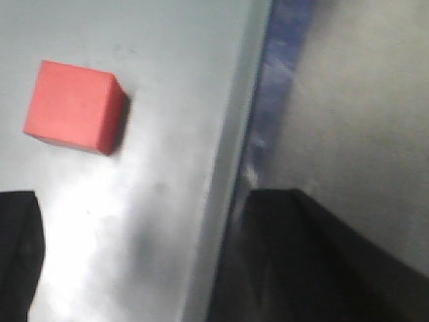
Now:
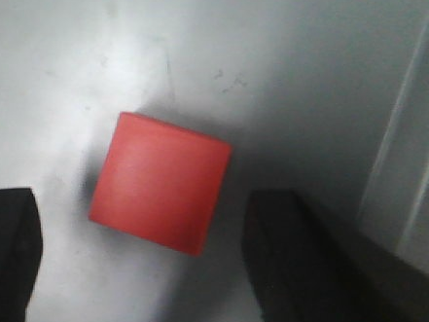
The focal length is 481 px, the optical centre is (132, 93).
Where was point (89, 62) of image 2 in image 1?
[29, 46]
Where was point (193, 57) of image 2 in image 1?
[100, 38]
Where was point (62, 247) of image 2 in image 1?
[13, 176]
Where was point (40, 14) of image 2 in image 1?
out of view
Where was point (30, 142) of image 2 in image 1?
out of view
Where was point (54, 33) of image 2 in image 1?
[5, 29]
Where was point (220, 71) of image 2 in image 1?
[119, 45]
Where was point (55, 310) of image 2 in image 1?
hidden
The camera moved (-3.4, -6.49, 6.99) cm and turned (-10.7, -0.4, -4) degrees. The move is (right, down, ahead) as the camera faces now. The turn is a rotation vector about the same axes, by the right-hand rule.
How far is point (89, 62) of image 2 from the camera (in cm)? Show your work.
In image 1: (29, 46)
Lens distortion: small
Corrected for the turn = (29, 46) rotated by (10.7, 0.4, 4) degrees = (36, -55)
Shift in y = -55 - 62 = -117 px
Pixels from centre = -55 - 93 = -148 px
Depth = (focal length · move down - pixels from centre · move ahead) / shift = (481 · (-6.49) - (-148) · 6.99) / (-117) = (-3121.69 - (-1034.52)) / (-117) = -2087.17 / (-117) = 17.8 cm
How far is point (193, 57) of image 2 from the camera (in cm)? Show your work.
In image 1: (100, 38)
Lens distortion: small
Corrected for the turn = (100, 38) rotated by (10.7, 0.4, 4) degrees = (109, -58)
Shift in y = -58 - 57 = -115 px
Pixels from centre = -58 - 93 = -151 px
Depth = (focal length · move down - pixels from centre · move ahead) / shift = (481 · (-6.49) - (-151) · 6.99) / (-115) = (-3121.69 - (-1055.49)) / (-115) = -2066.2 / (-115) = 18.0 cm
